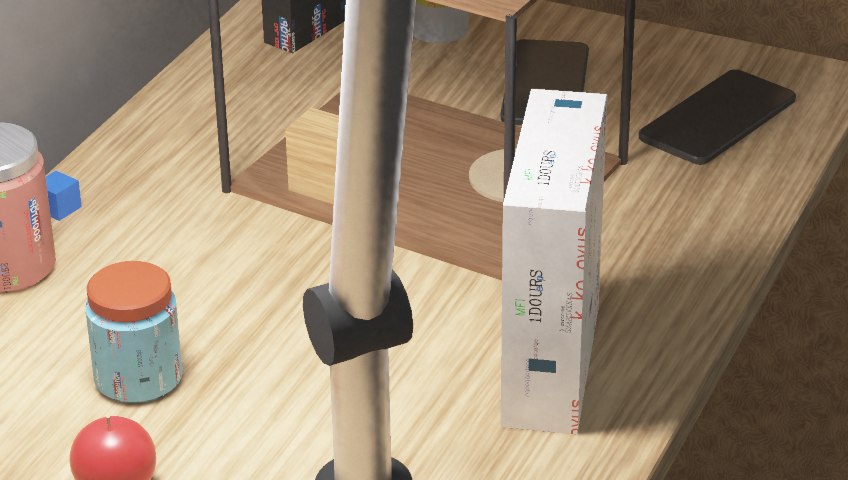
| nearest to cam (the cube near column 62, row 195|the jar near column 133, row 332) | the jar |
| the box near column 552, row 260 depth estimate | 1.58 m |
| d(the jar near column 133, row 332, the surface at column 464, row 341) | 0.28 m |
